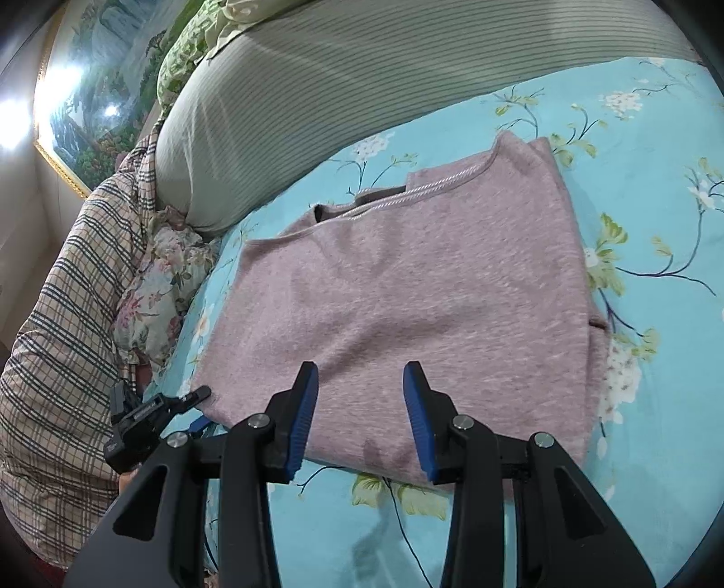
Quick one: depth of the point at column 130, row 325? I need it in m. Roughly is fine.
0.54 metres.

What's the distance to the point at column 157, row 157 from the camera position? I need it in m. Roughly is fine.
0.51 metres.

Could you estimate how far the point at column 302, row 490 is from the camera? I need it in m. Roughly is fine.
0.19 metres.

